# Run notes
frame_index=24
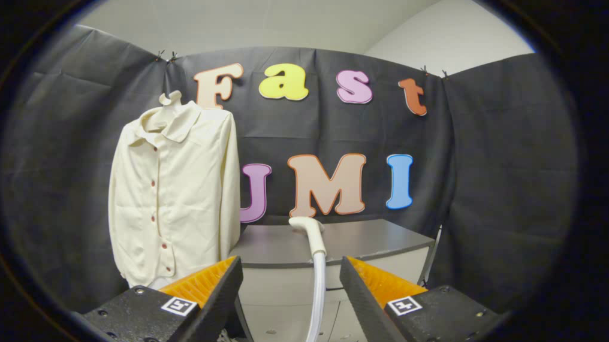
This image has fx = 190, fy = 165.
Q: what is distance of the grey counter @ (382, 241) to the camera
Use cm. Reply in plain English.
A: The grey counter @ (382, 241) sits about 45.5 centimetres away.
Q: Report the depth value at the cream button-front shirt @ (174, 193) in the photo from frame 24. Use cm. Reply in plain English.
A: Roughly 38.6 centimetres.
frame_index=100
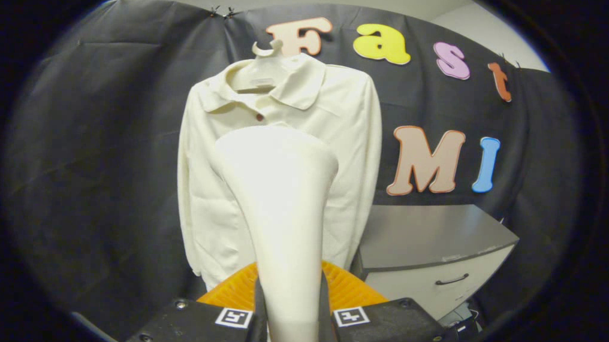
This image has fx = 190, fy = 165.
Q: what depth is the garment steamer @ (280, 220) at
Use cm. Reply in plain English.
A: Maybe 10.4 centimetres.
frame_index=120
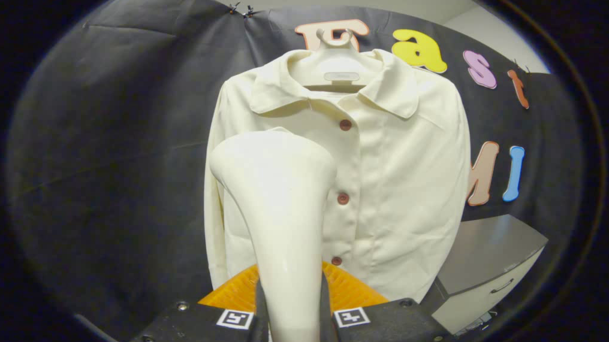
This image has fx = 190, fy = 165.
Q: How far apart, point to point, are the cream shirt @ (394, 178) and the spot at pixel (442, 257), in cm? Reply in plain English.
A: approx 19.0 centimetres
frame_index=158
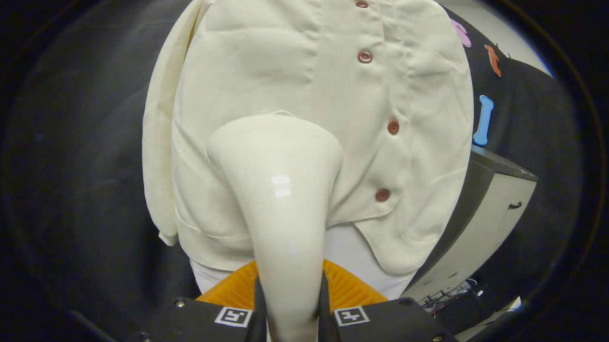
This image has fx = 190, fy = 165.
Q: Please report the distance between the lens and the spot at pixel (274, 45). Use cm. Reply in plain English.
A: Estimated at 12.8 centimetres.
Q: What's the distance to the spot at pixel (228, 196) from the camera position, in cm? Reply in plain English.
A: It's about 15.7 centimetres away.
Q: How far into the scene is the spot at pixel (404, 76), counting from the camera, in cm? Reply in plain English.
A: 15.2 centimetres, roughly.
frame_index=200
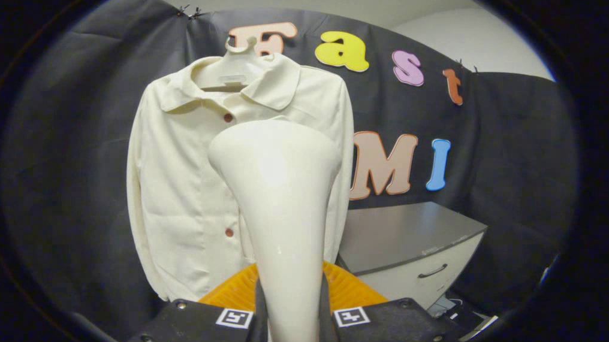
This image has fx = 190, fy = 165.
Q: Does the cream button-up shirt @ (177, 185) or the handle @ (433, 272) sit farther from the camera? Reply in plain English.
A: The handle is deeper.
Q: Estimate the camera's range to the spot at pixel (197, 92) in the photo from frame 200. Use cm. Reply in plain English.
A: It's roughly 25.2 centimetres from the lens.
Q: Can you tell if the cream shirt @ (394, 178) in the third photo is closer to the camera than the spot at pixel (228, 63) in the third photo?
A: Yep
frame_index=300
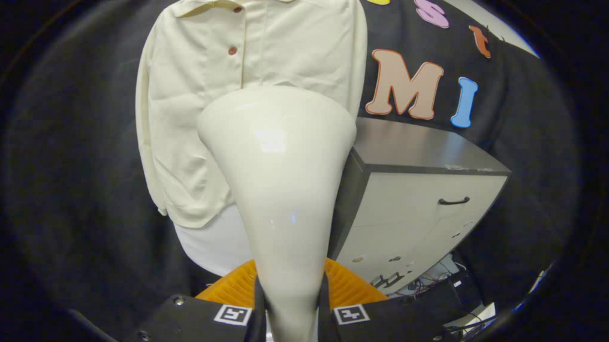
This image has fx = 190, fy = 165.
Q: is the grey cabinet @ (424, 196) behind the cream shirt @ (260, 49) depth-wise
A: Yep
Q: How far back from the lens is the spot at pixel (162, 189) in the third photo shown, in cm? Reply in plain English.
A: Its depth is about 37.2 centimetres.
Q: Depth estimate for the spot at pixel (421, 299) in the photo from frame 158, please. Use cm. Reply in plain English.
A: Roughly 35.5 centimetres.
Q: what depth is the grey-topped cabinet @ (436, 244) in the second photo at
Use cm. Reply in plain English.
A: It's roughly 35.1 centimetres from the lens.
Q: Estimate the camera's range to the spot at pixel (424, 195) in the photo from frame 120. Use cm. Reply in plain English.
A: 22.7 centimetres from the camera.
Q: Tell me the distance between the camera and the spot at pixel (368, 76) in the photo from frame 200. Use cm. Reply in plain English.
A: Roughly 70.6 centimetres.
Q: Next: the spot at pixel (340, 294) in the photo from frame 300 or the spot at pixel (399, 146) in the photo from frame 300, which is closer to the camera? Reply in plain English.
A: The spot at pixel (340, 294) in the photo from frame 300 sits closer.
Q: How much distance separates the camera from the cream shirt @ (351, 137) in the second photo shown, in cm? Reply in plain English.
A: Estimated at 32.7 centimetres.
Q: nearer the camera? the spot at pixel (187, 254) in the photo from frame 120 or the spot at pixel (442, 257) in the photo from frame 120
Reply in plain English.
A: The spot at pixel (442, 257) in the photo from frame 120 is in front.
